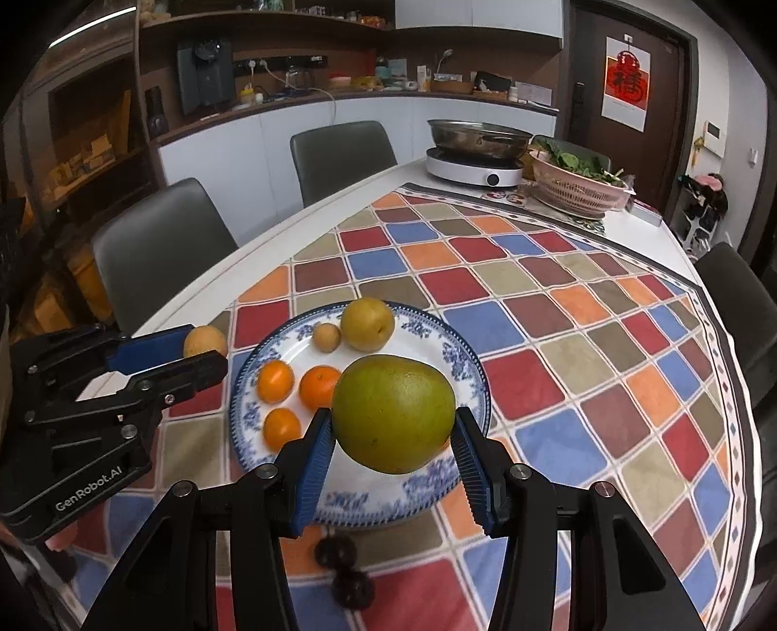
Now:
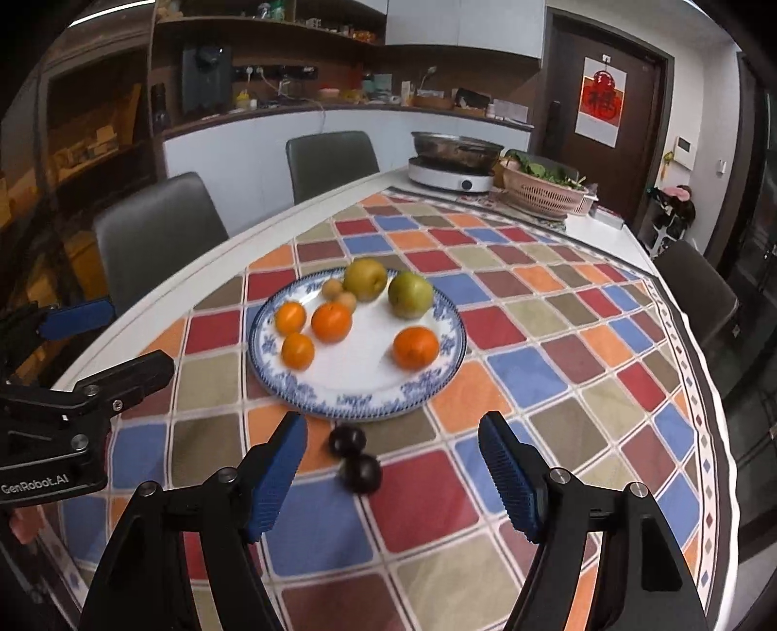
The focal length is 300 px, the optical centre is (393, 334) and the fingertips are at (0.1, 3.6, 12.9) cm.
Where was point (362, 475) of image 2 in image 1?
[353, 590]
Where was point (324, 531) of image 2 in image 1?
out of view
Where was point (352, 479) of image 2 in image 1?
[343, 595]
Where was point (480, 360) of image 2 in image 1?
[506, 435]
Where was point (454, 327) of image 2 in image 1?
[476, 392]
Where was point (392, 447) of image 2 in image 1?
[390, 555]
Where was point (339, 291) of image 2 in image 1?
[335, 342]
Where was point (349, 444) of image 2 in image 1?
[337, 561]
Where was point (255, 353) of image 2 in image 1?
[236, 426]
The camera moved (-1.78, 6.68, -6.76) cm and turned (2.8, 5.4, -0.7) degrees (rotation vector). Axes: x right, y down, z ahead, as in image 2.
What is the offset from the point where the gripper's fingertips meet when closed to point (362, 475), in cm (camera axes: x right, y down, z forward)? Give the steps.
Match in image 1: (353, 590)
Lens distortion: too large to triangulate
Estimated depth ~ 18.0 cm
Right of the camera ~ -2.0 cm
Down from the camera ~ 9.2 cm
Offset = (right, down, depth) - fingertips = (-2.0, 9.2, 18.0) - (0.1, 3.6, 12.9) = (-2.1, 5.6, 5.1) cm
If I closed now, would that point be between the fingertips? no
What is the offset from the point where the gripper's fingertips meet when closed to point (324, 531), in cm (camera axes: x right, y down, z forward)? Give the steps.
Match in image 1: out of view, so can't triangulate
Estimated depth ~ 16.6 cm
Right of the camera ~ -4.6 cm
Down from the camera ~ 13.3 cm
Offset = (right, down, depth) - fingertips = (-4.6, 13.3, 16.6) - (0.1, 3.6, 12.9) = (-4.7, 9.7, 3.7) cm
If I closed now, would that point be between the fingertips? no
